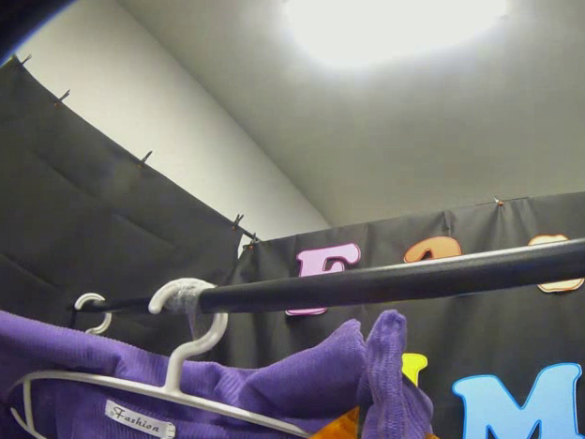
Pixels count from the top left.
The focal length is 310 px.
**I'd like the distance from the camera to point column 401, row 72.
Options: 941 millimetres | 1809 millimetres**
1809 millimetres

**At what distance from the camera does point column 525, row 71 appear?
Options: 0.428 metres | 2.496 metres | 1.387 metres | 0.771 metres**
1.387 metres

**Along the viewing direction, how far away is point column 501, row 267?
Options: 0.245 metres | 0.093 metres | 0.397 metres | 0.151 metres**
0.093 metres

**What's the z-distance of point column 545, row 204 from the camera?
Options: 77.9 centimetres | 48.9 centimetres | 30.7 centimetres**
77.9 centimetres

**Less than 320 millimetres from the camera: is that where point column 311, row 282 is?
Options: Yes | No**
Yes

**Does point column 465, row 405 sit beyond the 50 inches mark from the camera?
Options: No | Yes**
No

